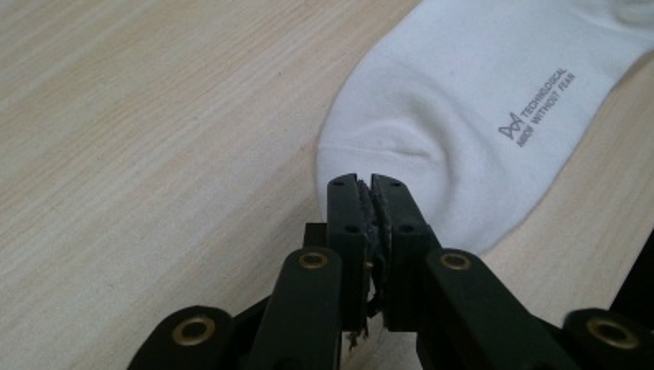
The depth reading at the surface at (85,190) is 11.4 centimeters.
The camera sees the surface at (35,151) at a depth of 11.7 centimeters.
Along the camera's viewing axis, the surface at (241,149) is 12.2 centimeters out.
